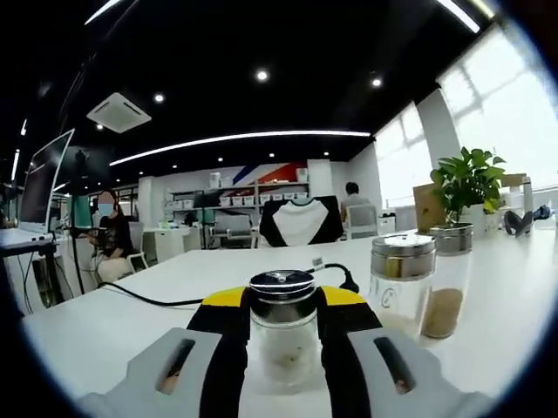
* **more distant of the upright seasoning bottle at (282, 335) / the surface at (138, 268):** surface at (138, 268)
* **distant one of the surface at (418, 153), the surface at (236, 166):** surface at (236, 166)
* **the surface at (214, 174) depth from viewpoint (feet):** 16.1
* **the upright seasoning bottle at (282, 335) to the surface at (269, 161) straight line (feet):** 17.6
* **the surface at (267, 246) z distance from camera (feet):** 3.3
